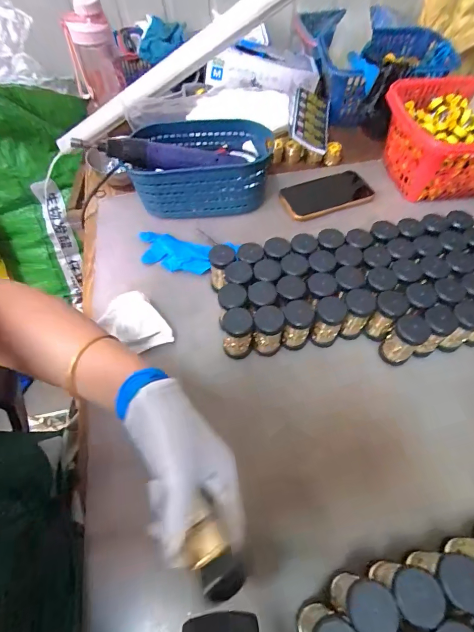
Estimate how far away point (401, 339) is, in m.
0.38
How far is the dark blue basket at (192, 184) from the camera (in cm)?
55.4
